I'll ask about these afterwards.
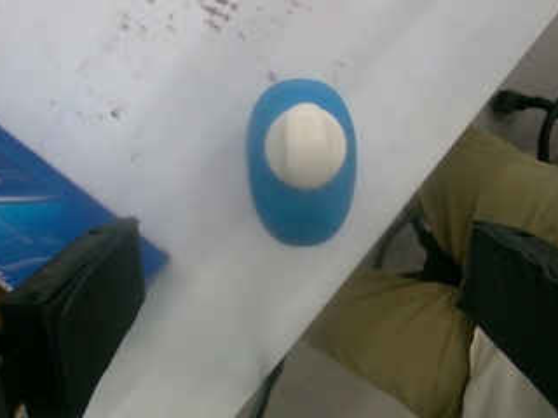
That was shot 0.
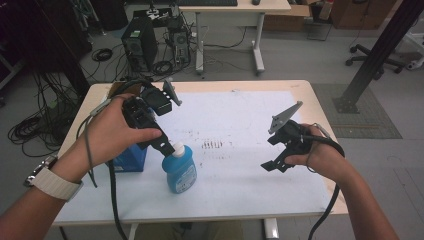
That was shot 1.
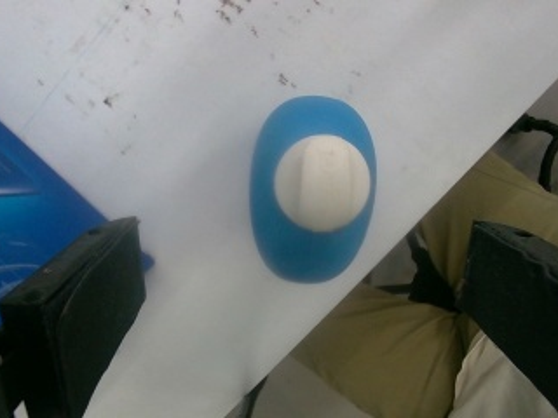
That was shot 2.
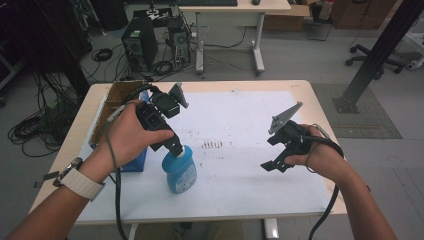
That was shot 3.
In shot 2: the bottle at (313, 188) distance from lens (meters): 0.123
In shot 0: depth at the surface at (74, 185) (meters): 0.335
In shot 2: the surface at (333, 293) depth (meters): 0.329
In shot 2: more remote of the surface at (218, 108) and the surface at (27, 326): surface at (218, 108)
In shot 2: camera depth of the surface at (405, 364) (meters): 0.468
